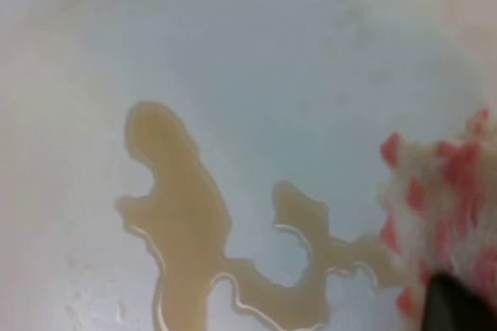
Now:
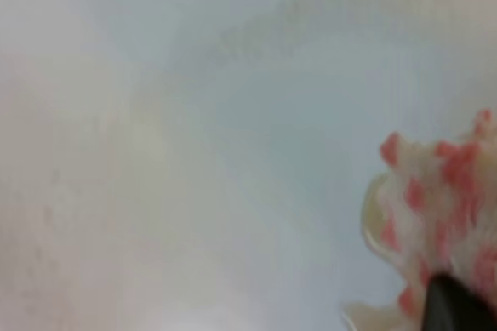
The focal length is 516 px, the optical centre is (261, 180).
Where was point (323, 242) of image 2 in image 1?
[101, 165]
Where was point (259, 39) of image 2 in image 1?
[45, 19]
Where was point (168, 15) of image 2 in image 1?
out of view
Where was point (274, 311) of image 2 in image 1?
[73, 221]
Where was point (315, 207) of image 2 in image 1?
[93, 140]
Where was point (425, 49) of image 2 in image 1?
[150, 18]
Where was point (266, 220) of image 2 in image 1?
[62, 155]
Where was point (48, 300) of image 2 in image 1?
out of view
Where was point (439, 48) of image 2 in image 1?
[159, 16]
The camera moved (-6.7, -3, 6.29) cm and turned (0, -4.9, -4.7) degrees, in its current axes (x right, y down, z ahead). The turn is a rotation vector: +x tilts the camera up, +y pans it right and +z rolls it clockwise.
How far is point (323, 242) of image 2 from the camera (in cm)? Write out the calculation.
Same point in image 1: (101, 165)
Lens distortion: small
Without the rotation = (101, 165) rotated by (0, 4.9, 4.7) degrees = (150, 154)
Shift in x = 150 - 323 = -173 px
Pixels from centre = 150 - 261 = -111 px
Depth = (focal length * move right - pixels from centre * move ahead) / shift = (516 * (-6.7) - (-111) * 6.29) / (-173) = (-3457.2 - (-698.19)) / (-173) = -2759.01 / (-173) = 15.9 cm
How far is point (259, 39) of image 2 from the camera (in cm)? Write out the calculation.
Same point in image 1: (45, 19)
Lens distortion: small
Without the rotation = (45, 19) rotated by (0, 4.9, 4.7) degrees = (108, 9)
Shift in x = 108 - 259 = -151 px
Pixels from centre = 108 - 261 = -153 px
Depth = (focal length * move right - pixels from centre * move ahead) / shift = (516 * (-6.7) - (-153) * 6.29) / (-151) = (-3457.2 - (-962.37)) / (-151) = -2494.83 / (-151) = 16.5 cm
